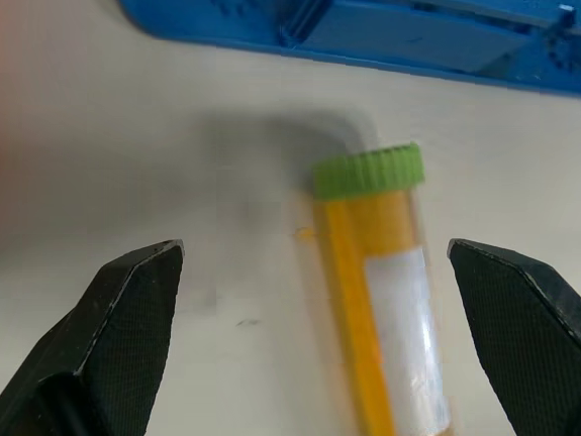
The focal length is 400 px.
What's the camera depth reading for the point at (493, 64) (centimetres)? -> around 15.8 cm
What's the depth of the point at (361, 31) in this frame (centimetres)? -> around 12.5 cm
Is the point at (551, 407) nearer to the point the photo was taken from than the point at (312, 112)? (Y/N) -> Y
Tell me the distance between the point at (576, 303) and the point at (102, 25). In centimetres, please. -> around 13.3 cm
